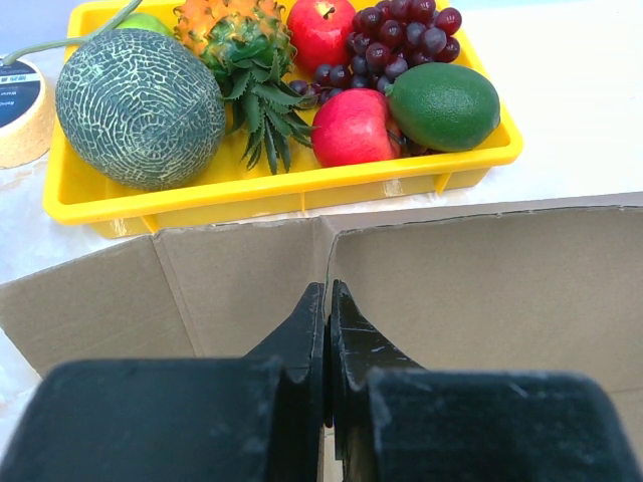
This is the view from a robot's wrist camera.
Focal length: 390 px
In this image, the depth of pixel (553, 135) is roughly 41 centimeters.
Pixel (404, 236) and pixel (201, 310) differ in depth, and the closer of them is pixel (404, 236).
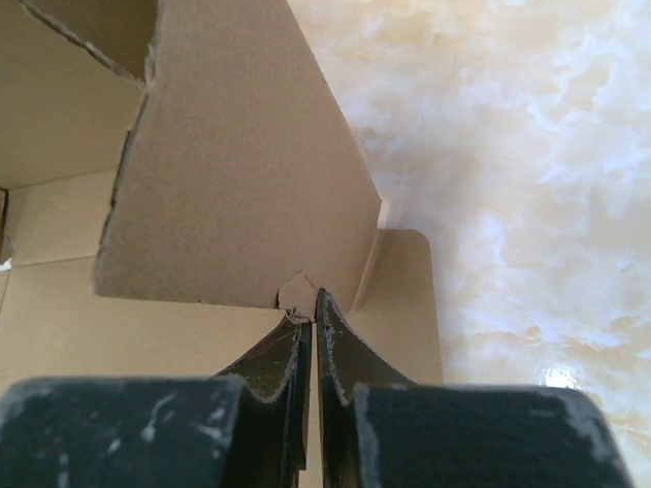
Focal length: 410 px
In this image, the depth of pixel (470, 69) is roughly 23 centimeters.
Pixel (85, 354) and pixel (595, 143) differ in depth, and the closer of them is pixel (595, 143).
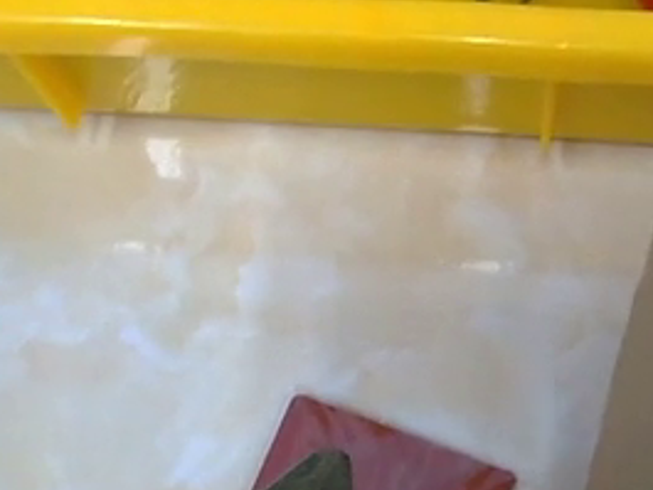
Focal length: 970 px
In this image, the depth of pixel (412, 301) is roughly 25 centimeters.
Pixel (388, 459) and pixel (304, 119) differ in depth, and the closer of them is pixel (388, 459).
